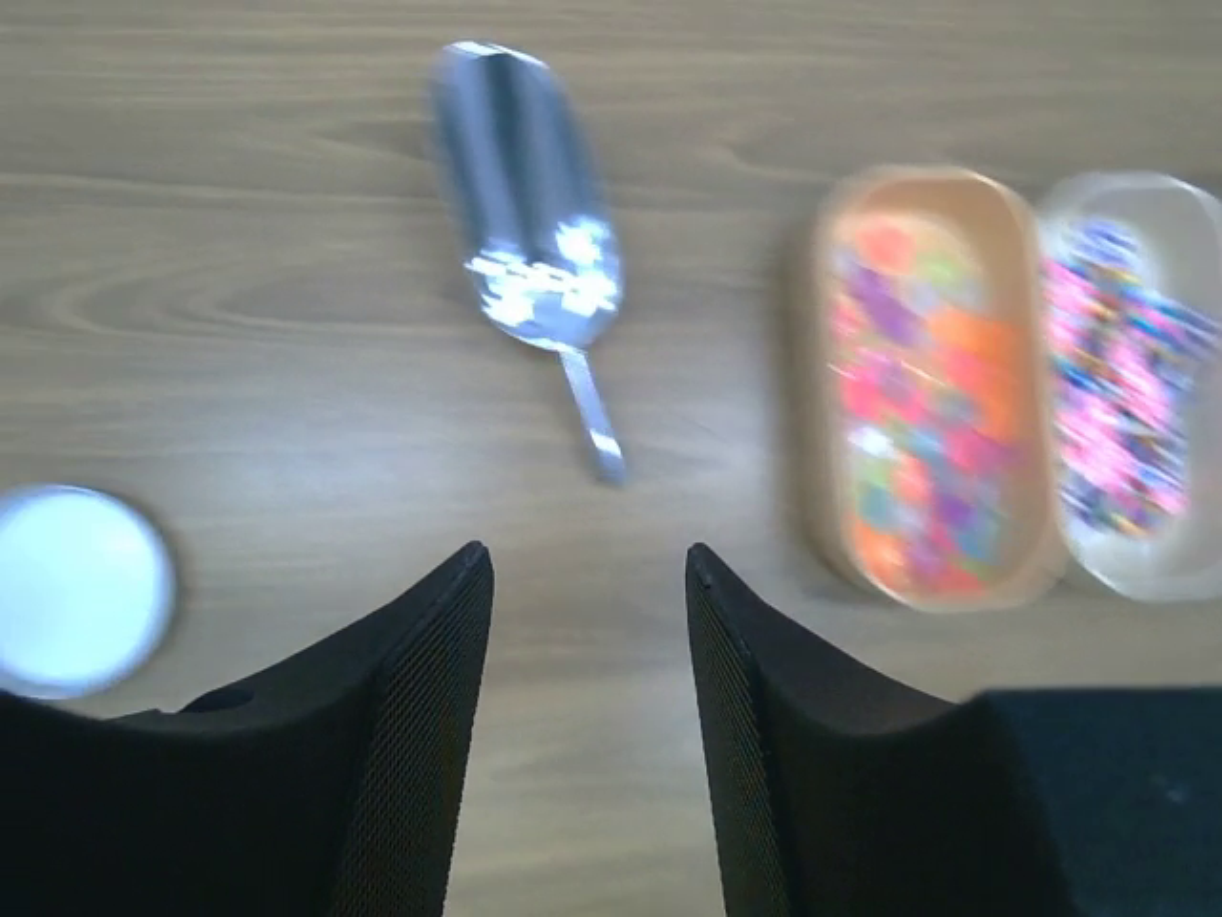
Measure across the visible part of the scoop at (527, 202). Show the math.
Physical span ≈ 16.4 cm
Opposite edges: (487, 45), (588, 439)
Span in pixels = sqrt((588 - 487)^2 + (439 - 45)^2) = 407 px
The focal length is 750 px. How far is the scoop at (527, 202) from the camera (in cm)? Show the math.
Depth = focal length * physical span / span in pixels = 750 * 16.4 / 407 = 30.2 cm
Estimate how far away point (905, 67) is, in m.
0.375
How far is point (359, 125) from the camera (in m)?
0.336
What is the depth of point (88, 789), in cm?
4.3
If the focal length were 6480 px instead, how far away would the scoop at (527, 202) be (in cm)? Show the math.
Depth = focal length * physical span / span in pixels = 6480 * 16.4 / 407 = 261.1 cm
